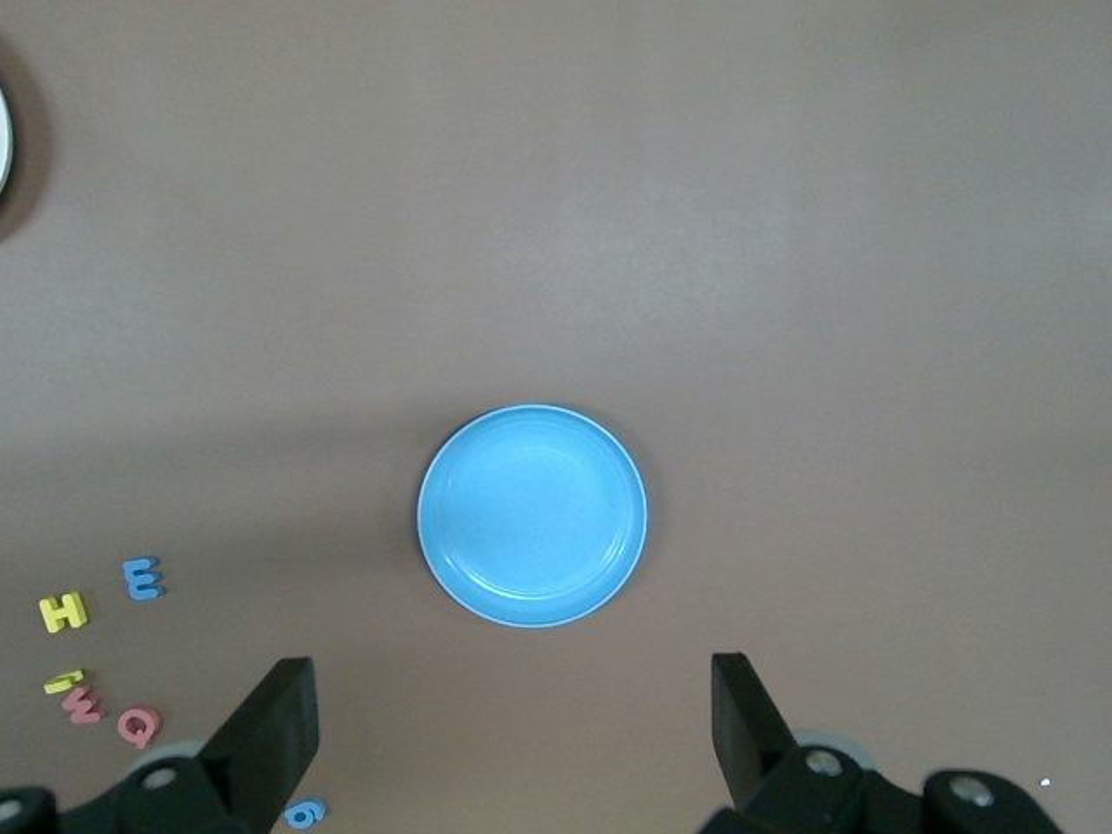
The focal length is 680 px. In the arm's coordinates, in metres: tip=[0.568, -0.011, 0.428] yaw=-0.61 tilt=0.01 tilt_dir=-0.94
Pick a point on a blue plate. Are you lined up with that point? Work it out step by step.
Blue plate: at (530, 508)
Going straight down, the gripper lands at: (536, 429)
Offset right in the image ≈ -0.006 m
Offset up in the image ≈ -0.070 m
Image right, in the arm's axes = (cos(yaw), sin(yaw)) = (cos(-0.61), sin(-0.61)) = (0.820, -0.573)
Image up, in the arm's axes = (-sin(yaw), cos(yaw)) = (0.573, 0.820)
Move = offset right × image right + offset up × image up = -0.006 × (0.820, -0.573) + (-0.070) × (0.573, 0.820) = (-0.045, -0.054) m
Goal = tip + move = (0.568, -0.011) + (-0.045, -0.054) = (0.523, -0.065) m
Distance to move = √((-0.045)² + (-0.054)²) = 0.070 m
Lined up (within 0.02 m)? 0.070 ≥ 0.02, so no
